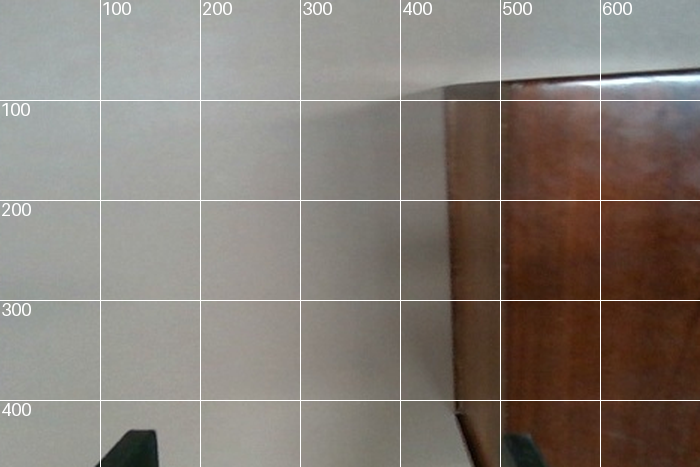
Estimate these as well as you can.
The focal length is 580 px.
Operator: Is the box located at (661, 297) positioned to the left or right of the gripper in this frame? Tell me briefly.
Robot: Relative to the end effector, the box located at (661, 297) falls on the right.
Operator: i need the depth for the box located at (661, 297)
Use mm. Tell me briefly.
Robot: From the lens, the box located at (661, 297) is about 378 mm away.
